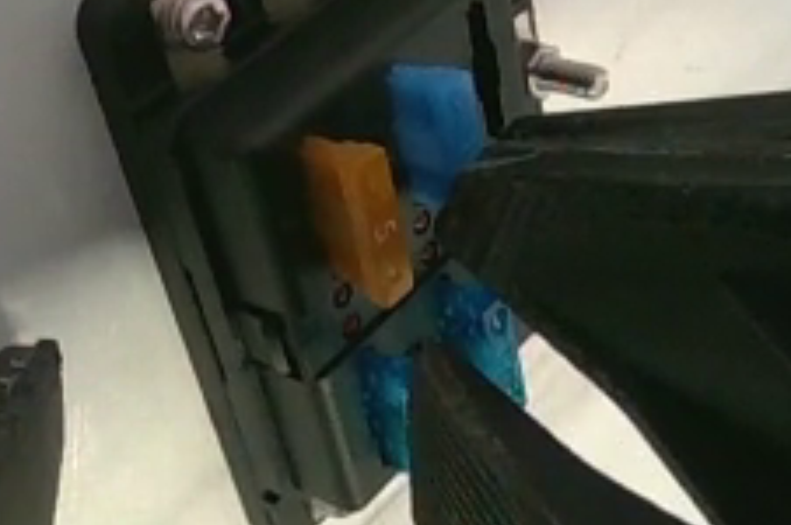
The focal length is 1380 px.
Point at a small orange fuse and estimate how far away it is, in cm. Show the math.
Pixel: (351, 173)
Edges: (341, 141), (373, 299)
Apparent size = √((373 - 341)² + (299 - 141)²) = 161 px
True size ≈ 1.8 cm
Distance from the camera = focal length × true size / apparent size = 1380 × 1.8 / 161 = 15.4 cm
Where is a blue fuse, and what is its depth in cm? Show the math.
Pixel: (435, 99)
Edges: (433, 68), (446, 201)
Apparent size = √((446 - 433)² + (201 - 68)²) = 134 px
True size ≈ 1.5 cm
Distance from the camera = focal length × true size / apparent size = 1380 × 1.5 / 134 = 15.4 cm
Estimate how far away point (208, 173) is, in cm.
14.6
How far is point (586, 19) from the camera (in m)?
0.218
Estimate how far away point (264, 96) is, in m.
0.148
